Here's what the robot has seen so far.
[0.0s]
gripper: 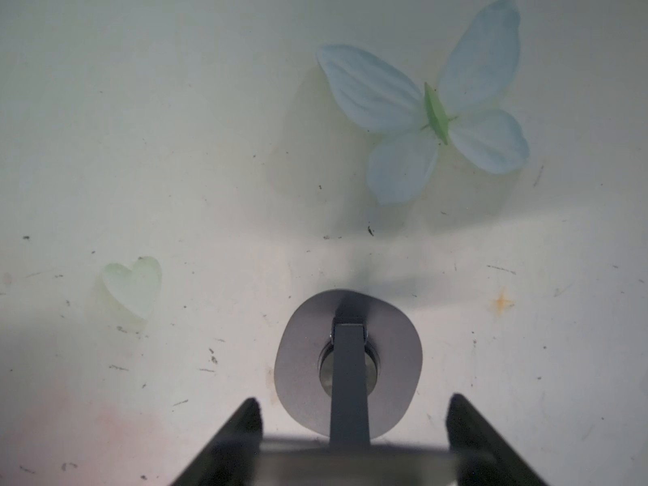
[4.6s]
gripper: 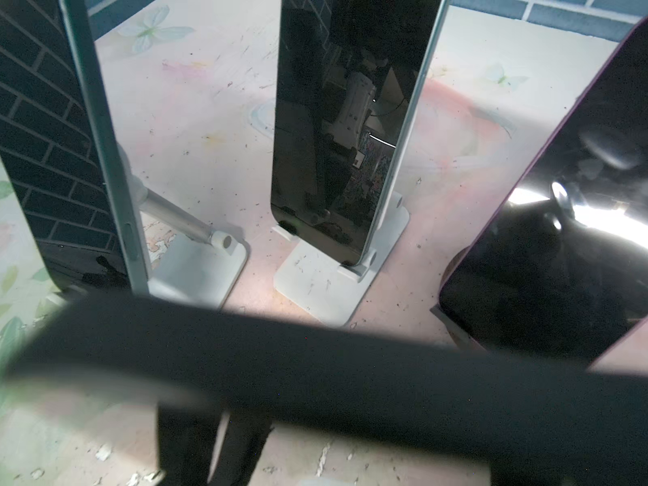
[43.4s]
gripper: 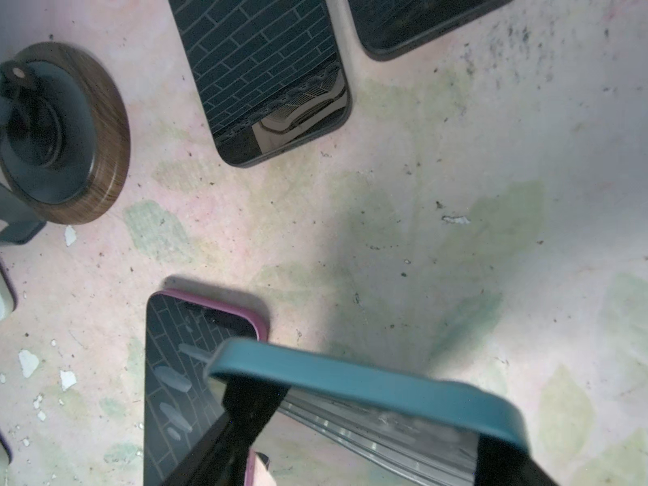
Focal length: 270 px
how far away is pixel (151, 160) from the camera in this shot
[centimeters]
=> Approx. 16.5 cm
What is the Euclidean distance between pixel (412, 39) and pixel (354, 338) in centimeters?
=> Approx. 13.1 cm
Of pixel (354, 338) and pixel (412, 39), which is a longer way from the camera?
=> Pixel (354, 338)
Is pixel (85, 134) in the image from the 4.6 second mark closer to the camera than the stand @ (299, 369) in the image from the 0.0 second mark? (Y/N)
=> Y
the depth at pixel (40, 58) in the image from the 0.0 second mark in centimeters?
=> Approx. 15.9 cm
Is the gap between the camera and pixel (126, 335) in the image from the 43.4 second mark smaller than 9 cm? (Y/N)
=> N
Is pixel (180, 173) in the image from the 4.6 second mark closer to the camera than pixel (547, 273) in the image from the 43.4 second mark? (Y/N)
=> N
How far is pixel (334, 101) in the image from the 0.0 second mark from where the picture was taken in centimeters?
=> Approx. 14.9 cm
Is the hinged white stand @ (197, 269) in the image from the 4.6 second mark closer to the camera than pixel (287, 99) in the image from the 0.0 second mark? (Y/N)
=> N
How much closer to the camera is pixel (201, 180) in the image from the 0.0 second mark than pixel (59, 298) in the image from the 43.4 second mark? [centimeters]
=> 4.0 cm
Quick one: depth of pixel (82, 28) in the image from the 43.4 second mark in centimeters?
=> Approx. 16.9 cm
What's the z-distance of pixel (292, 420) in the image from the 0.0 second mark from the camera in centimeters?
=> Approx. 16.2 cm
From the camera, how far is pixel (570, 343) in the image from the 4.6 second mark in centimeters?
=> Approx. 11.7 cm
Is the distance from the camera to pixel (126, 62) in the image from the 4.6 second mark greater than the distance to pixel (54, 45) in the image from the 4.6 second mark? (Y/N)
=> Y
